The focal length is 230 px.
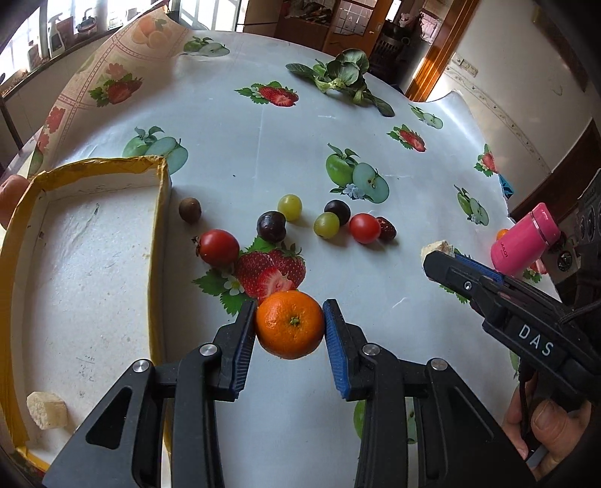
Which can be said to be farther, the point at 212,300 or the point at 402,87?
the point at 402,87

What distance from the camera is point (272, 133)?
262 mm

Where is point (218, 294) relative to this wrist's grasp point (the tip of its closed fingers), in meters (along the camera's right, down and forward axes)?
(-0.056, 0.004, 0.046)

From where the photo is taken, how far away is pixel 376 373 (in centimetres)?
6.5

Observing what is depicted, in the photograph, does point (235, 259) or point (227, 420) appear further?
point (235, 259)

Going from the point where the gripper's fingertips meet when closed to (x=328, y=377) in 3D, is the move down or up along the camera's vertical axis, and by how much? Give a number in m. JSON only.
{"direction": "down", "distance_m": 0.068}

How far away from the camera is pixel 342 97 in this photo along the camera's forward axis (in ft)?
1.132

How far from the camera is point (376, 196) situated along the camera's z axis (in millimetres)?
268

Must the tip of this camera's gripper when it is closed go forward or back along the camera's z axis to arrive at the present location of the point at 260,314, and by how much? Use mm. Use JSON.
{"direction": "back", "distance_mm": 22}

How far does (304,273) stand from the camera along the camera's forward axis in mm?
203

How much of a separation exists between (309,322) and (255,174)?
18.2 centimetres

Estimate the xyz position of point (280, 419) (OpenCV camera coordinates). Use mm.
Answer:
(-6, 129, 135)

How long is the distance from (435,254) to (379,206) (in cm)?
14.1

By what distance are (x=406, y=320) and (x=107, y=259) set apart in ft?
0.936

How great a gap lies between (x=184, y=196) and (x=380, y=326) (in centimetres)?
22.4

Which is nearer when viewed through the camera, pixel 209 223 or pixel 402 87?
pixel 209 223

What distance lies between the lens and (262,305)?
0.112m

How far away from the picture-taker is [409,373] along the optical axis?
0.222 feet

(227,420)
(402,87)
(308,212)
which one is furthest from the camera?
(402,87)

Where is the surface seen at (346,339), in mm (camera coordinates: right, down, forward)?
(23, 38, 86)

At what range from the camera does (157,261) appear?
147 mm

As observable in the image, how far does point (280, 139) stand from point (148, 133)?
17.0 centimetres

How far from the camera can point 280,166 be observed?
0.249 metres

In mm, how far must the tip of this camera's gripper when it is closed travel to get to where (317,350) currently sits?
66

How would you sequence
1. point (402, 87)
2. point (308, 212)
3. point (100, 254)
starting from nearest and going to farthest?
point (100, 254), point (308, 212), point (402, 87)

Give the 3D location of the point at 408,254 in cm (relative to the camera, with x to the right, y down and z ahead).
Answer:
(13.4, 0.9, 23.6)

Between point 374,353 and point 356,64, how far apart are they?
1.557 ft
